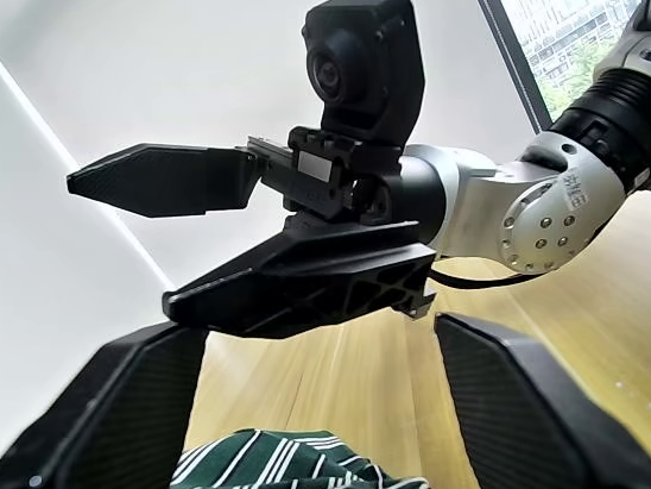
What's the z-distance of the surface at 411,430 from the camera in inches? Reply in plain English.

Measured from the camera, the surface at 411,430 is 9 inches away.

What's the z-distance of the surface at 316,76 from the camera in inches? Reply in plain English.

Measured from the camera, the surface at 316,76 is 6 inches away.

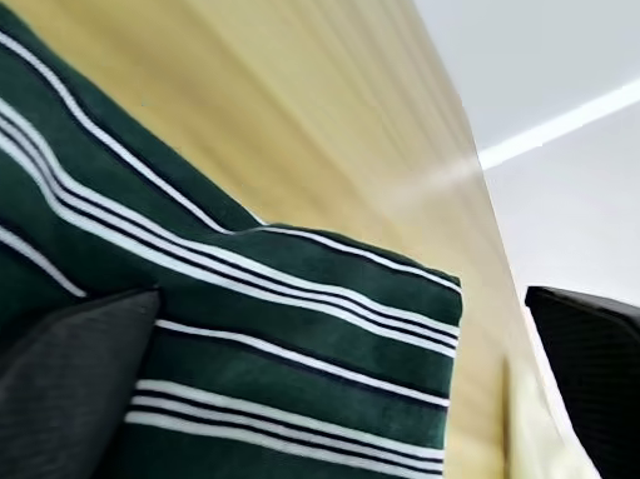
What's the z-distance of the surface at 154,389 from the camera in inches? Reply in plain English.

Measured from the camera, the surface at 154,389 is 3 inches away.

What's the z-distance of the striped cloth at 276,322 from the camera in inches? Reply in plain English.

Measured from the camera, the striped cloth at 276,322 is 4 inches away.

